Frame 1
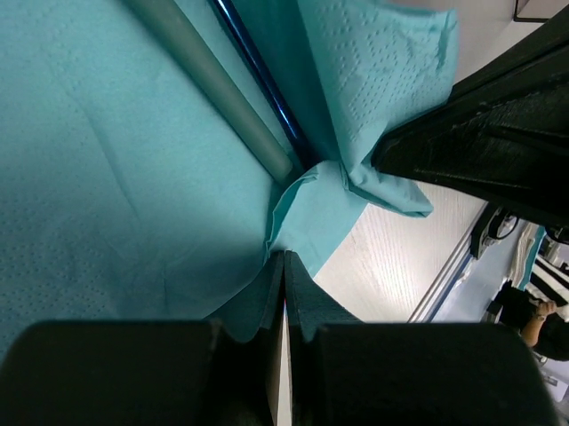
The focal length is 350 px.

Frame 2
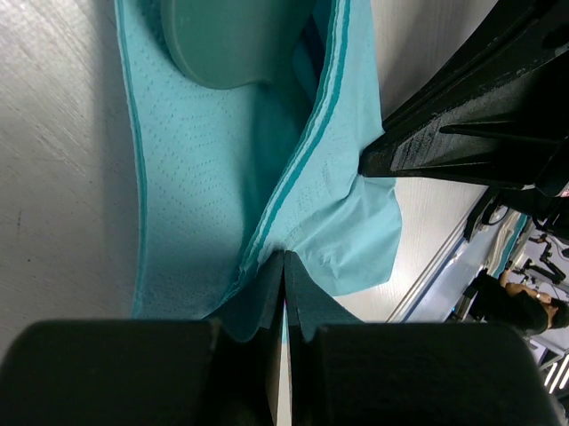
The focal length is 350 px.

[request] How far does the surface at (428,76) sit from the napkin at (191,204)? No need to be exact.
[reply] approx. 15 centimeters
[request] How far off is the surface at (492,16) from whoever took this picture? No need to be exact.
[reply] approx. 13 centimeters
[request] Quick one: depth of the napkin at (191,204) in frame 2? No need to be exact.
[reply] approx. 10 centimeters
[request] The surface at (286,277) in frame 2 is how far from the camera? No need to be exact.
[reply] approx. 11 centimeters
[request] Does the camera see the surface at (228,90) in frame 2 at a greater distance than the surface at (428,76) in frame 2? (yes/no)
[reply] no
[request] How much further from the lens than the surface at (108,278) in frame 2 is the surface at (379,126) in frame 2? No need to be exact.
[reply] approx. 4 centimeters
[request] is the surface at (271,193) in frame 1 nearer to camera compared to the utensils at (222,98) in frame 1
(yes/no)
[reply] no
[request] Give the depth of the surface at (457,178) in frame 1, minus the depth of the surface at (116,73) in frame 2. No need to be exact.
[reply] 5 centimeters
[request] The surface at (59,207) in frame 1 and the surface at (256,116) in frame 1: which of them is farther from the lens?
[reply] the surface at (256,116) in frame 1
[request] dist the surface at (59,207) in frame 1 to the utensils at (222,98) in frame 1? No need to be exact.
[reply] approx. 5 centimeters
